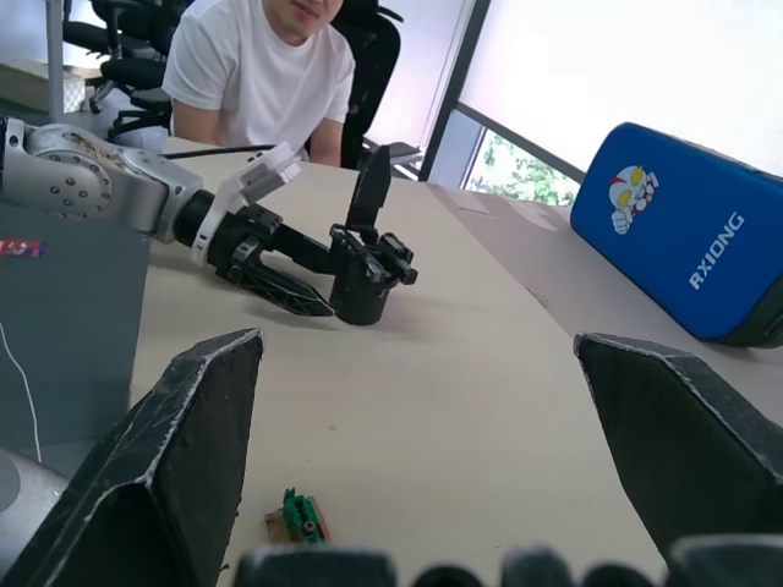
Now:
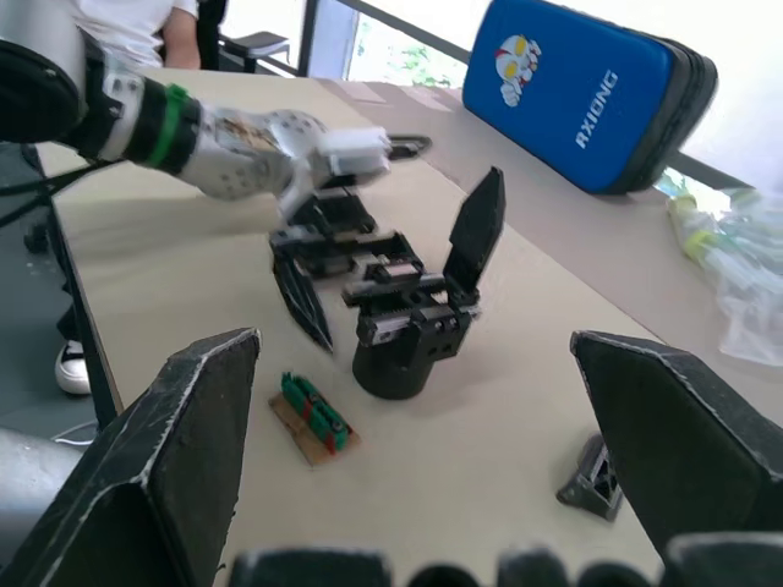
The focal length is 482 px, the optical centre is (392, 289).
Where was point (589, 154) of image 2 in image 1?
[703, 297]
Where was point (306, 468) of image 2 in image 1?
out of view
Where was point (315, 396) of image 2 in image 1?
[310, 526]
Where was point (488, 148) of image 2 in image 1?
[588, 273]
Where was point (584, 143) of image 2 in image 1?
[698, 284]
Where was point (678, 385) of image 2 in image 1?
on the gripper
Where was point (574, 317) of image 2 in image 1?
hidden
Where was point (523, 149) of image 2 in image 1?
[628, 280]
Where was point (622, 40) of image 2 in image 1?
[753, 183]
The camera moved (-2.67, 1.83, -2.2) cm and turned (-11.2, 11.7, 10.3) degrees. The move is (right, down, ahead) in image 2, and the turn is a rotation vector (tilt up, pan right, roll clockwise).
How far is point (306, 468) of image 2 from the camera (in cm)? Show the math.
In image 1: out of view, so can't triangulate
Depth by eye ≈ 23.3 cm
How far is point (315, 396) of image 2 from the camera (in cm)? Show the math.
In image 1: (310, 526)
Lens distortion: small
With the camera's turn undone = (310, 526) rotated by (11.2, -11.7, -10.3) degrees = (250, 445)
Shift in x = 250 − 315 = -65 px
Pixels from centre = 250 − 392 = -142 px
Depth = (focal length × move right − pixels from centre × move ahead) / shift = (482 × (-2.67) − (-142) × (-2.2)) / (-65) = (-1286.94 − 312.4) / (-65) = -1599.34 / (-65) = 24.6 cm
